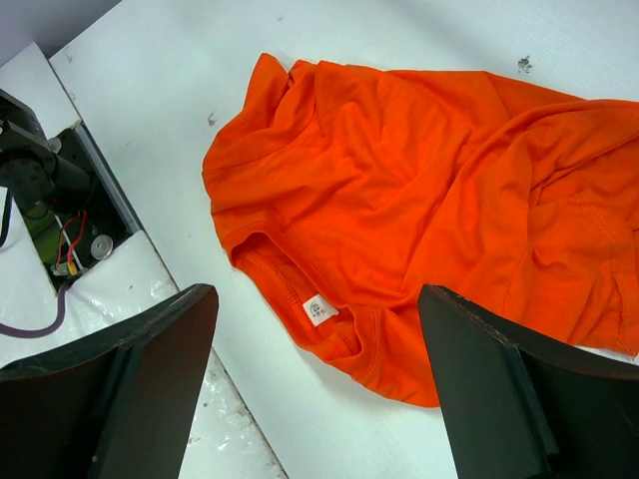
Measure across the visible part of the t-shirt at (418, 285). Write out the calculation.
True size ≈ 32.9 cm
Opposite edges: (409, 402), (435, 72)
Size in the image = √((435 − 409)² + (402 − 72)²) = 331 px
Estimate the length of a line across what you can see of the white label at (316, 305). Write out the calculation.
True size ≈ 2.5 cm
Opposite edges: (311, 297), (326, 319)
Size in the image = √((326 − 311)² + (319 − 297)²) = 27 px
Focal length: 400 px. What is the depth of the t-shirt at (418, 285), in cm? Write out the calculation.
Distance from the camera = focal length × true size / size in the image = 400 × 32.9 / 331 = 39.8 cm
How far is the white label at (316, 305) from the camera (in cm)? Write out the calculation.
Distance from the camera = focal length × true size / size in the image = 400 × 2.5 / 27 = 37.0 cm
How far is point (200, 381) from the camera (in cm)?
13.3
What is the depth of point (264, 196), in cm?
40.9
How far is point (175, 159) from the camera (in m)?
0.478
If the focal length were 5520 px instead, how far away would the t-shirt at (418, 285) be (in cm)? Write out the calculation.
Distance from the camera = focal length × true size / size in the image = 5520 × 32.9 / 331 = 548.7 cm
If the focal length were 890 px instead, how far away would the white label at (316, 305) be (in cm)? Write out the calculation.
Distance from the camera = focal length × true size / size in the image = 890 × 2.5 / 27 = 82.4 cm
